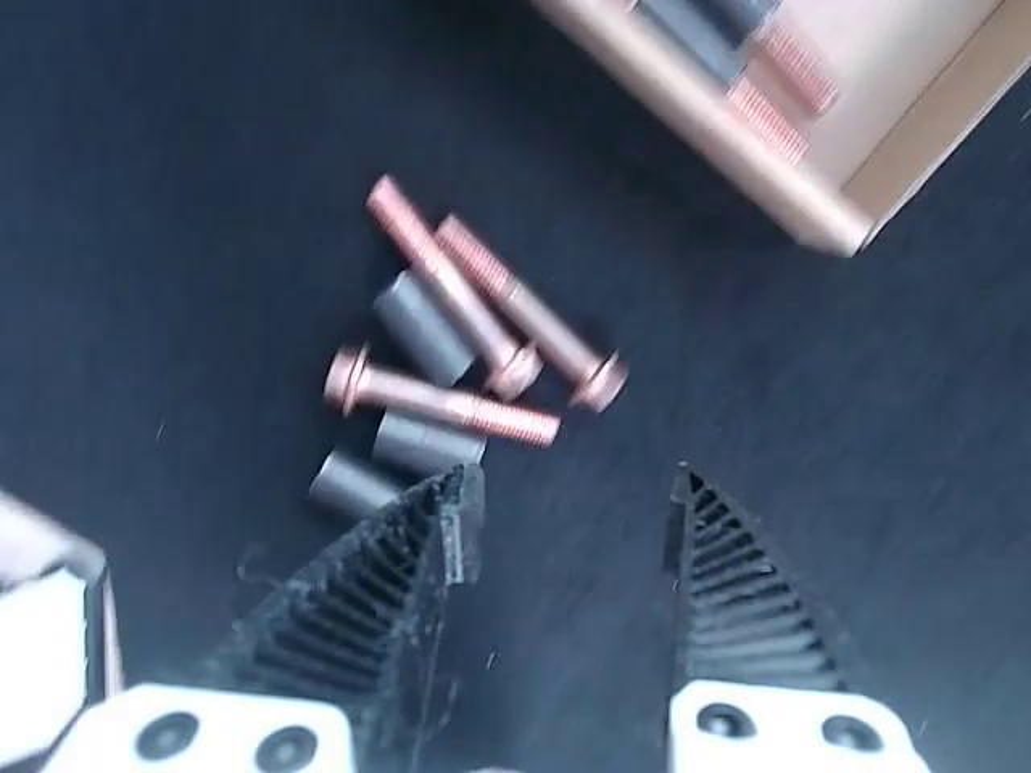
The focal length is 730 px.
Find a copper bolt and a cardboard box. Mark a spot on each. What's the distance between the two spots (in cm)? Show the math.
Copper bolt: at (513, 363), depth ≈ 23.5 cm
Cardboard box: at (922, 68), depth ≈ 22.1 cm
Difference in the image plane ≈ 15.2 cm
Depth difference = 23.5 - 22.1 = 1.4 cm
Total distance = sqrt(difference in the image plane^2 + depth difference^2) = sqrt(15.2^2 + 1.4^2) = 15.3 cm
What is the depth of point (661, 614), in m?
0.27
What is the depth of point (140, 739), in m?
0.07
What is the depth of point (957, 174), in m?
0.23
